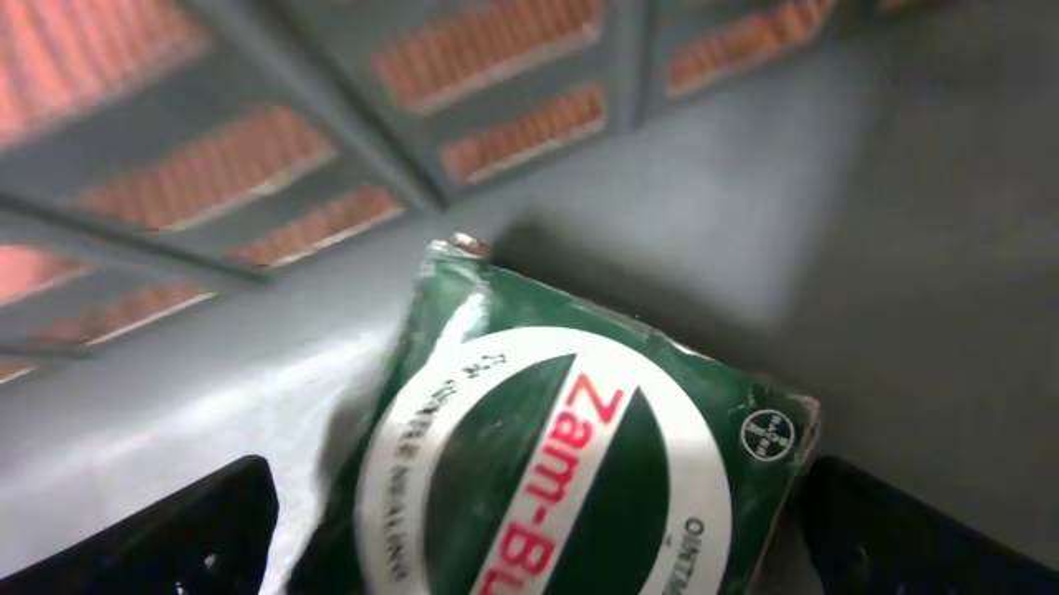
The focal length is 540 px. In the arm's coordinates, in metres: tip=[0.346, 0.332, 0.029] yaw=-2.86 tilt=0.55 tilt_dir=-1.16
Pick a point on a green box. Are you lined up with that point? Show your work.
Green box: at (563, 447)
Going straight down, the gripper lands at: (527, 488)
Gap right in the image ~ 0.006 m
Gap up in the image ~ 0.011 m
Image right, in the arm's axes = (cos(yaw), sin(yaw)) = (cos(-2.86), sin(-2.86)) = (-0.961, -0.278)
Image up, in the arm's axes = (-sin(yaw), cos(yaw)) = (0.278, -0.961)
Move = gap right * image right + gap up * image up = 0.006 * (-0.961, -0.278) + 0.011 * (0.278, -0.961) = (-0.003, -0.012) m
Target = tip + move = (0.346, 0.332) + (-0.003, -0.012) = (0.343, 0.320) m
Length of the move = sqrt((-0.003)**2 + (-0.012)**2) = 0.012 m
Lined up (within 0.02 m)? 0.012 < 0.02, so yes
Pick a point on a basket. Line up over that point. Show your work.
Basket: at (331, 99)
Going straight down, the gripper lands at: (527, 488)
Gap right in the image ~ -0.018 m
Gap up in the image ~ 0.052 m
Image right, in the arm's axes = (cos(yaw), sin(yaw)) = (cos(-2.86), sin(-2.86)) = (-0.961, -0.278)
Image up, in the arm's axes = (-sin(yaw), cos(yaw)) = (0.278, -0.961)
Move = gap right * image right + gap up * image up = -0.018 * (-0.961, -0.278) + 0.052 * (0.278, -0.961) = (0.032, -0.045) m
Target = tip + move = (0.346, 0.332) + (0.032, -0.045) = (0.378, 0.287) m
Length of the move = sqrt(0.032**2 + (-0.045)**2) = 0.055 m
Lined up before the move (within 0.02 m)? 0.055 >= 0.02, so no
